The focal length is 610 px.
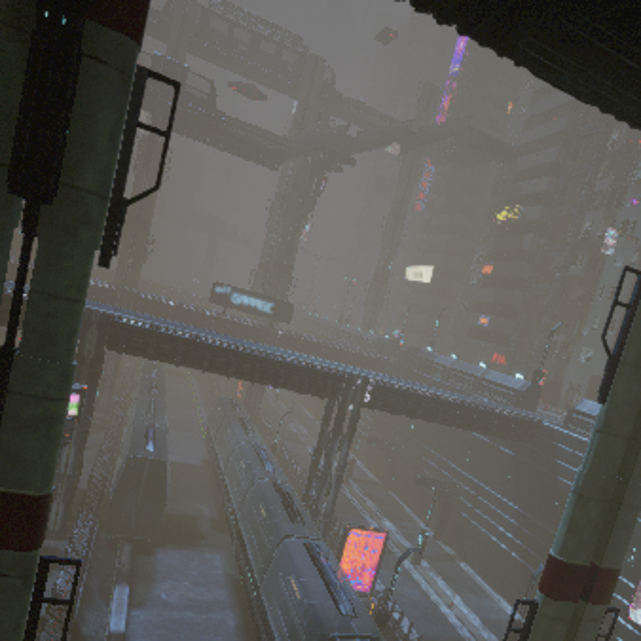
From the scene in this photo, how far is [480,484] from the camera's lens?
42.3 meters

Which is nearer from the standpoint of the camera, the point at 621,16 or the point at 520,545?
the point at 621,16

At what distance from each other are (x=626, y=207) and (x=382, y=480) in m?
34.9

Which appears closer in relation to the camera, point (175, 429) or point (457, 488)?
point (457, 488)

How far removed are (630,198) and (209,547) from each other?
44.6m

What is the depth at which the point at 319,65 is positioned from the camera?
8395cm

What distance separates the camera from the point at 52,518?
31.8m

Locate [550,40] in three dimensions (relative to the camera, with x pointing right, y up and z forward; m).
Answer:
(3.99, 4.64, 10.88)

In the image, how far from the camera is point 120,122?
11607 millimetres

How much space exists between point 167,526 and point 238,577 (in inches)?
298

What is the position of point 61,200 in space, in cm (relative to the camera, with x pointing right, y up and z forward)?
(-414, 182, 1131)

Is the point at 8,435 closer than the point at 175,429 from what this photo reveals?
Yes

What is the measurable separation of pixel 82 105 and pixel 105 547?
28.9 m

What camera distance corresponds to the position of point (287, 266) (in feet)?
242

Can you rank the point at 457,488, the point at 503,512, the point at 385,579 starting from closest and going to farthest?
the point at 385,579
the point at 503,512
the point at 457,488

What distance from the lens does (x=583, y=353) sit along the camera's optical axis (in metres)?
54.5

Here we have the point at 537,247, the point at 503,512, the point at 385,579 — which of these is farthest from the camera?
the point at 537,247

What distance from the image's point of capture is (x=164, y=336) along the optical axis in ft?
105

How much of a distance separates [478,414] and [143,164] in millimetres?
47684

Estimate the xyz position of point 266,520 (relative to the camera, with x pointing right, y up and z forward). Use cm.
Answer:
(-263, -999, 2941)

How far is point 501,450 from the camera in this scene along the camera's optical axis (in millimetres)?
41043

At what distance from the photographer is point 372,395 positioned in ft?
114

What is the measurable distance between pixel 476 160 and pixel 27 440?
74.8 metres
